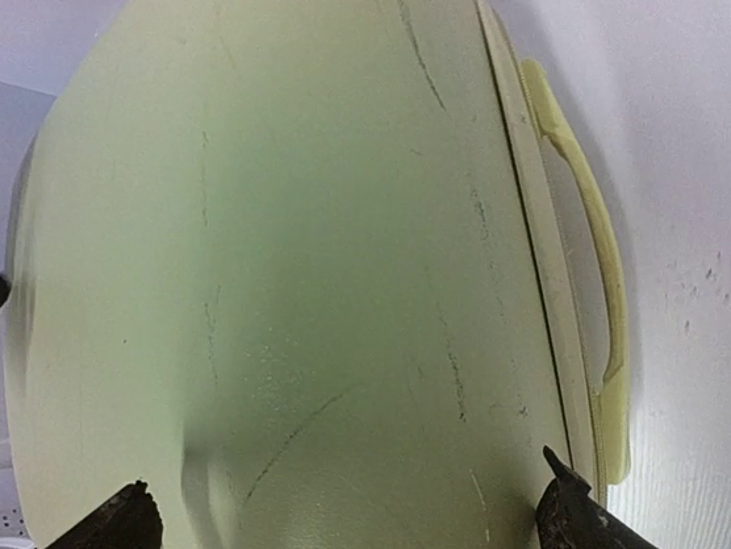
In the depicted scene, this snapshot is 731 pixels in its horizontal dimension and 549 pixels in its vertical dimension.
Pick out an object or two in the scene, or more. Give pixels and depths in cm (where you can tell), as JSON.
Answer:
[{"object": "shell", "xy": [300, 260], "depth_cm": 9.3}, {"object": "side handle", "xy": [605, 238]}]

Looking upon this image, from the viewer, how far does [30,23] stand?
479 mm

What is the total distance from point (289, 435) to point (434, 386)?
0.099 feet

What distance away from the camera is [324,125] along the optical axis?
97 millimetres

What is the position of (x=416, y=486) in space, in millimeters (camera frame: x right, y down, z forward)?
(10, 41, 80)

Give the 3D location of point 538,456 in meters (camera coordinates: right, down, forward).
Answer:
(0.037, 0.038, 0.086)

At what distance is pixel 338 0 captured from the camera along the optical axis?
10.0 centimetres

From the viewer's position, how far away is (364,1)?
100 millimetres

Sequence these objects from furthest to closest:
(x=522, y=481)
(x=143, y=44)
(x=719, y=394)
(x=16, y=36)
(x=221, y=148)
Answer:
1. (x=16, y=36)
2. (x=719, y=394)
3. (x=143, y=44)
4. (x=221, y=148)
5. (x=522, y=481)

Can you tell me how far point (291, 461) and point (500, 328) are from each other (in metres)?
0.050

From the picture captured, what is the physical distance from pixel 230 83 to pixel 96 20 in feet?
2.140

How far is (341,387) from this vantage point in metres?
0.086

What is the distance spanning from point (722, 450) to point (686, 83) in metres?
0.230

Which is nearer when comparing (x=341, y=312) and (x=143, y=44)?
(x=341, y=312)

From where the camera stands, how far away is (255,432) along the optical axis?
8.8 centimetres

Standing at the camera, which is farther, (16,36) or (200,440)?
(16,36)

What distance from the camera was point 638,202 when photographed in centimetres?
24.6

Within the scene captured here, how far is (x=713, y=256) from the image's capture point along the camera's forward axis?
216 millimetres
